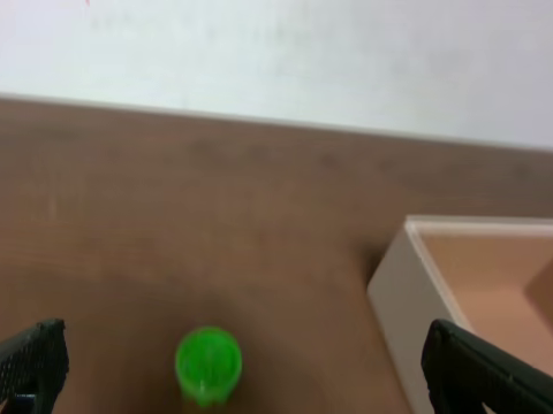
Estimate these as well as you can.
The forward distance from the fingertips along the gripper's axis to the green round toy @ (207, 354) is 14.2 cm.
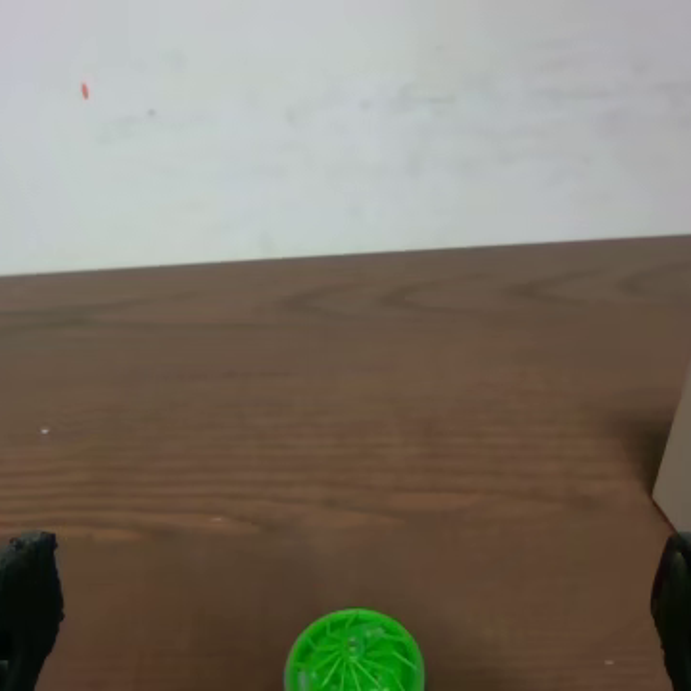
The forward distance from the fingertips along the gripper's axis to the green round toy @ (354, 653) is 8.5 cm.
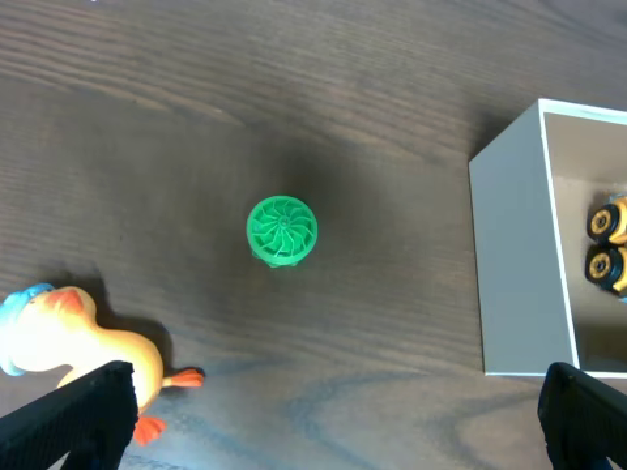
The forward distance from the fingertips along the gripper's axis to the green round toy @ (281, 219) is 20.9 cm.
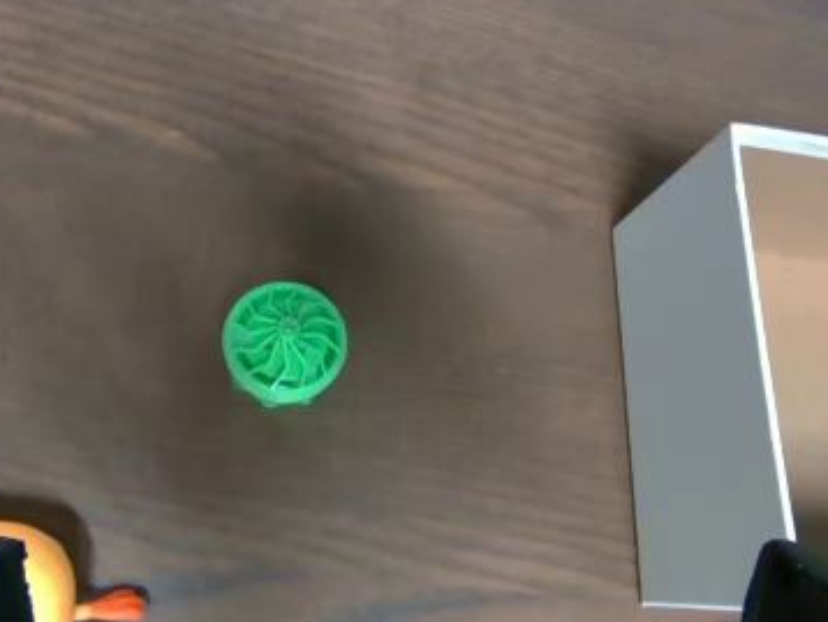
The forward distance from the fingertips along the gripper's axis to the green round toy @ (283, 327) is 20.4 cm.
